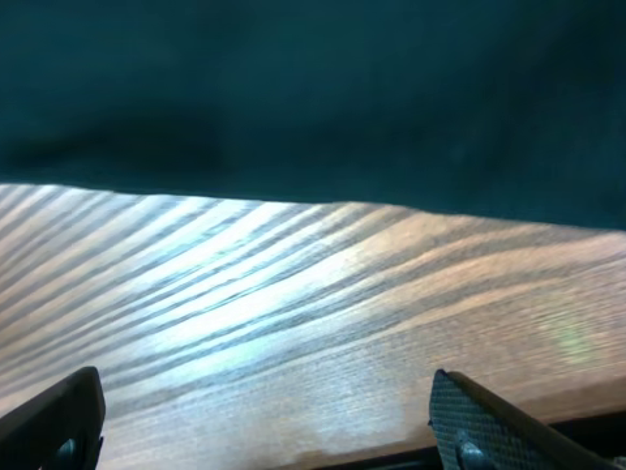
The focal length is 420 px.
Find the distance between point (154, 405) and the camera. Around 22 cm.
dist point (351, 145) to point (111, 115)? That's roughly 8 cm.
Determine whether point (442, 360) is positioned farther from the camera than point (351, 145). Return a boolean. True
